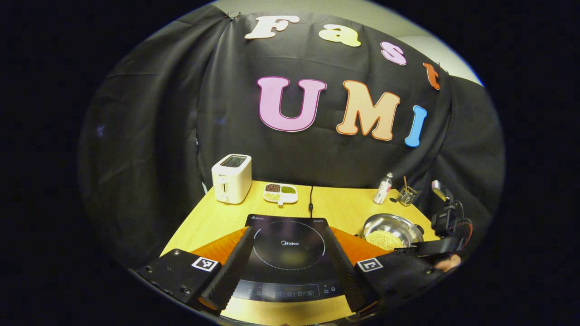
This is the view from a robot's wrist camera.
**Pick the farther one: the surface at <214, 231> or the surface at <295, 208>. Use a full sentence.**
Between the surface at <214, 231> and the surface at <295, 208>, the object deeper in the scene is the surface at <295, 208>.

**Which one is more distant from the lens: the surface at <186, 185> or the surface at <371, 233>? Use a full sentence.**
As for the surface at <186, 185> and the surface at <371, 233>, the farther away is the surface at <186, 185>.

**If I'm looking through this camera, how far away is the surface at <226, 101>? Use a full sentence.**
The distance from the camera to the surface at <226, 101> is 61.2 cm.

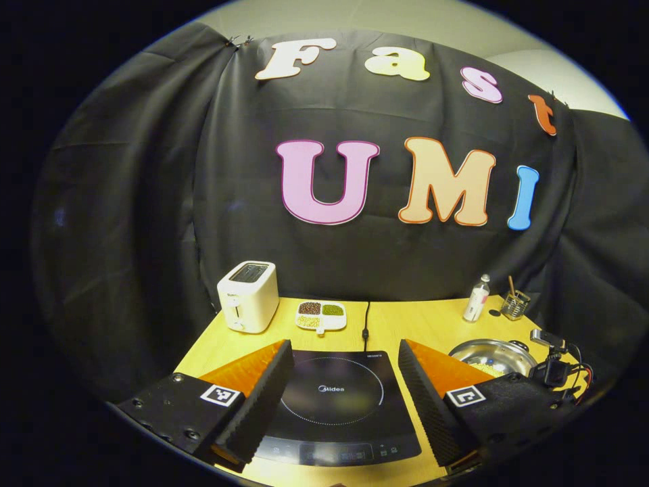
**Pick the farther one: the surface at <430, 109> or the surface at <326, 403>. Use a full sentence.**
Between the surface at <430, 109> and the surface at <326, 403>, the object deeper in the scene is the surface at <430, 109>.

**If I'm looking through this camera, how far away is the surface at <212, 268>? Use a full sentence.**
The distance from the camera to the surface at <212, 268> is 75.0 cm.

